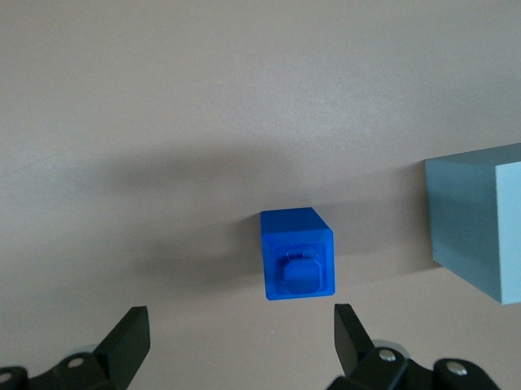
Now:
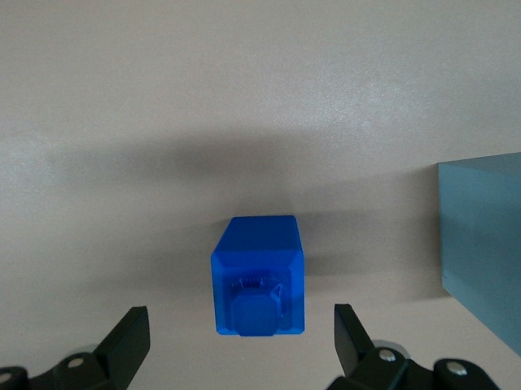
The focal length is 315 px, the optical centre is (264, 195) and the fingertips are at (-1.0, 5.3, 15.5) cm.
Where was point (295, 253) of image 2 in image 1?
[326, 231]
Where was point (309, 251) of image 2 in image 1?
[334, 231]
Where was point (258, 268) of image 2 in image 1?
[300, 244]
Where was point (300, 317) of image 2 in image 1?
[332, 281]
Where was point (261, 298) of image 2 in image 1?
[307, 264]
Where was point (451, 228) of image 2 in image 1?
[438, 211]
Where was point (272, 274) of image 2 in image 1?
[311, 247]
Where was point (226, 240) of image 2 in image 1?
[269, 226]
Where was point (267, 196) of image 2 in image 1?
[289, 192]
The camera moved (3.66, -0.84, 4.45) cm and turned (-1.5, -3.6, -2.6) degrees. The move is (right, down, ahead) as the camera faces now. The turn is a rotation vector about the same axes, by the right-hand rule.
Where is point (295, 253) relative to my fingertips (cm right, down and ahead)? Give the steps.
Match in image 1: (326, 231)
Lens distortion: small
Corrected for the turn = (326, 231) rotated by (1.5, 3.6, 2.6) degrees = (345, 226)
Shift in x = 345 - 295 = 50 px
Pixels from centre = 345 - 264 = 81 px
Depth = (focal length * move right - pixels from centre * move ahead) / shift = (315 * 3.66 - 81 * 4.45) / 50 = (1152.9 - 360.45) / 50 = 792.45 / 50 = 15.8 cm
Right of the camera = (x - centre x) * depth / focal length = (295 - 264) * 15.8 / 315 = 1.6 cm
Down from the camera = (y - centre y) * depth / focal length = (253 - 195) * 15.8 / 315 = 2.9 cm
From the fingertips = (right, down, depth) - fingertips = (1.6, 2.9, 15.8) - (-1.0, 5.3, 15.5) = (2.6, -2.4, 0.3) cm
Is that point where the fingertips would close? no
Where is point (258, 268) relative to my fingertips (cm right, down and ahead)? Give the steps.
Match in image 1: (300, 244)
Lens distortion: small
Corrected for the turn = (300, 244) rotated by (1.5, 3.6, 2.6) degrees = (318, 238)
Shift in x = 318 - 258 = 60 px
Pixels from centre = 318 - 264 = 54 px
Depth = (focal length * move right - pixels from centre * move ahead) / shift = (315 * 3.66 - 54 * 4.45) / 60 = (1152.9 - 240.3) / 60 = 912.6 / 60 = 15.2 cm
Right of the camera = (x - centre x) * depth / focal length = (258 - 264) * 15.2 / 315 = -0.3 cm
Down from the camera = (y - centre y) * depth / focal length = (268 - 195) * 15.2 / 315 = 3.5 cm
From the fingertips = (right, down, depth) - fingertips = (-0.3, 3.5, 15.2) - (-1.0, 5.3, 15.5) = (0.7, -1.8, -0.3) cm
Is that point where the fingertips would close? maybe
